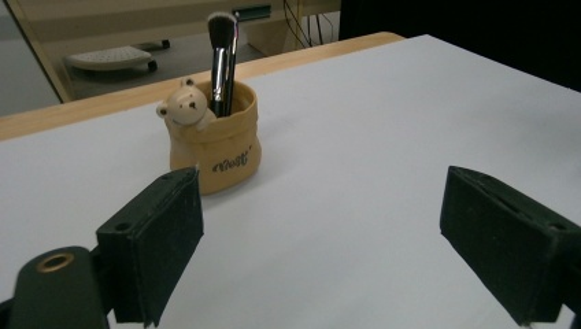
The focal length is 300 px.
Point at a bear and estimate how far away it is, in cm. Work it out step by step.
Location: (184, 106)
Opposite edges: (172, 94), (205, 124)
Size in the image = √((205 − 172)² + (124 − 94)²) = 45 px
Actual size ≈ 3.1 cm
Depth = focal length × actual size ÷ size in the image = 300 × 3.1 ÷ 45 = 20.7 cm
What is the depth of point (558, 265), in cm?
6.2
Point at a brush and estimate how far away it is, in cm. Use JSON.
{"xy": [222, 65], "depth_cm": 26.3}
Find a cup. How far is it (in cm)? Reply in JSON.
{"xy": [215, 147], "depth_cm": 23.9}
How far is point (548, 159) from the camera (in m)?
0.330
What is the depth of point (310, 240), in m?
0.241
